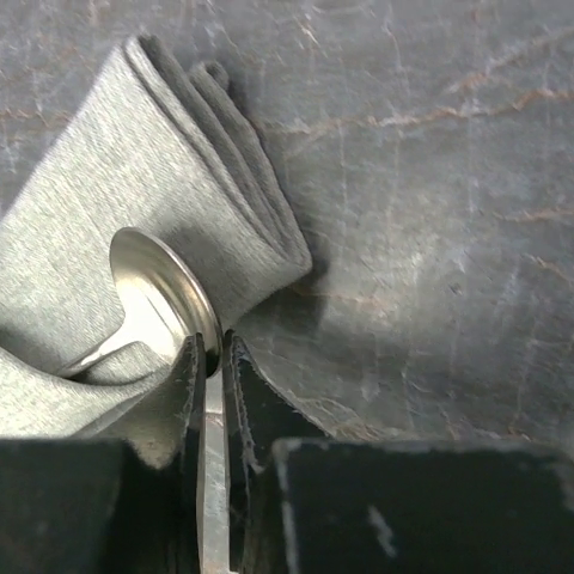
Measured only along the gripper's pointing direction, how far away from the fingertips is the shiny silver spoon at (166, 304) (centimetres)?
~0.8 cm
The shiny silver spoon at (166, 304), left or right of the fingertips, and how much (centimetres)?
1.4 cm left
